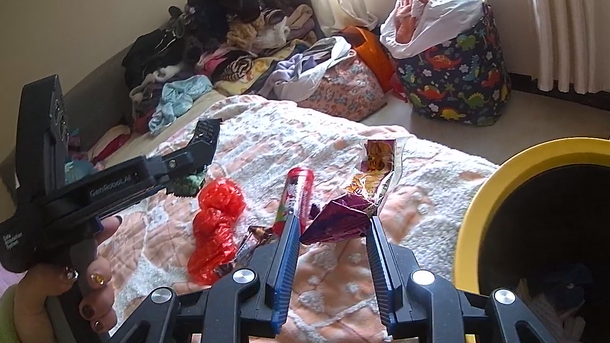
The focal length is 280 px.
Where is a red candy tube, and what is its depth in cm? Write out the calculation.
Position in the image: (298, 182)
Edges: (281, 199), (310, 206)
Span in the image = sqrt((310 - 281)**2 + (206 - 199)**2) = 30 px
Actual span ~ 3.3 cm
Depth = focal length * actual span / span in the image = 280 * 3.3 / 30 = 30.8 cm
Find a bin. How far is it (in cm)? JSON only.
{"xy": [565, 186], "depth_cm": 20.9}
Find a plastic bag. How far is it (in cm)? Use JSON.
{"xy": [451, 12], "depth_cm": 84.6}
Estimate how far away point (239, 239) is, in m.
0.31
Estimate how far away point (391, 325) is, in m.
0.07
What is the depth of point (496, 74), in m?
0.98
